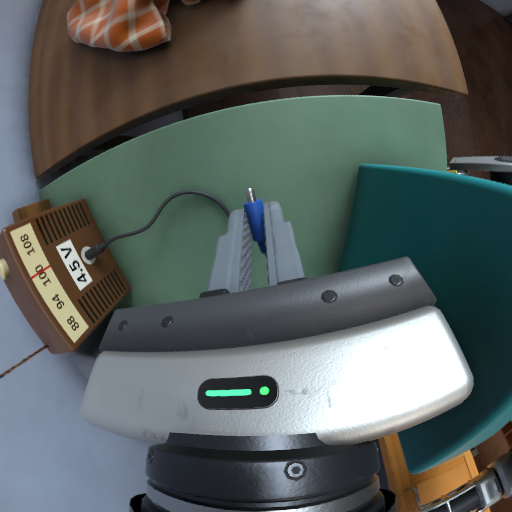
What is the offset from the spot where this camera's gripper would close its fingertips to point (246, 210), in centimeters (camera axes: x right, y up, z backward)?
(-0.7, 0.3, 0.9)

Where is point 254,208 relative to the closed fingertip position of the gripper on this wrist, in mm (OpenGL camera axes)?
(-2, 4, 12)

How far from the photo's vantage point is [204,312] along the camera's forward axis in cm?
6.6

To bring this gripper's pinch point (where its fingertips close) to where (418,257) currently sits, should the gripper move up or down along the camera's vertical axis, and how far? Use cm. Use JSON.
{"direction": "down", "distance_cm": 2.6}

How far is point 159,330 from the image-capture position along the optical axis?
0.064 m

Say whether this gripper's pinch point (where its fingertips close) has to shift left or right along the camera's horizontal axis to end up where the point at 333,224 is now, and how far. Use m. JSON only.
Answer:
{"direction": "right", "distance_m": 0.079}

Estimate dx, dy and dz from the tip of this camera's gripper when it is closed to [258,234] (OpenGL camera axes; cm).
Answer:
(0.1, -1.2, 0.5)

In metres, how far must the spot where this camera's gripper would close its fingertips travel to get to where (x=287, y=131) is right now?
0.103

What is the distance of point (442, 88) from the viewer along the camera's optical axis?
0.466 ft

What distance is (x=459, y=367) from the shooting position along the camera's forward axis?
3.1 cm

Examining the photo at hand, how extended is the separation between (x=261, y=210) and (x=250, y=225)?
1.2cm

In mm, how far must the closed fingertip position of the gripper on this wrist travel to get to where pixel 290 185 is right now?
79

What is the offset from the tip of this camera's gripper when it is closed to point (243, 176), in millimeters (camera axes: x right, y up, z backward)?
(-13, 51, -58)

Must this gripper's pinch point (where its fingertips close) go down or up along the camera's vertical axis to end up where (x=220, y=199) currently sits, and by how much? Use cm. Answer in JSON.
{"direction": "up", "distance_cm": 3.1}

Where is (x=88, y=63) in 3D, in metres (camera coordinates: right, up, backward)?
(-0.213, 0.245, -0.152)

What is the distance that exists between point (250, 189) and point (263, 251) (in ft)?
0.140

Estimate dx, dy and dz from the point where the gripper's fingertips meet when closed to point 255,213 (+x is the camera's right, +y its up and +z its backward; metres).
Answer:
(-0.001, 0.001, 0.011)

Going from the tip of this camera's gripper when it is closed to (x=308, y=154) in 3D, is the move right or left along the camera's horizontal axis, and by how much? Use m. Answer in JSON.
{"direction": "right", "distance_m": 0.049}

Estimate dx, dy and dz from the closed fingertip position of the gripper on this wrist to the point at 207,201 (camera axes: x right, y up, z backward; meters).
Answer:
(-0.050, 0.030, -0.070)
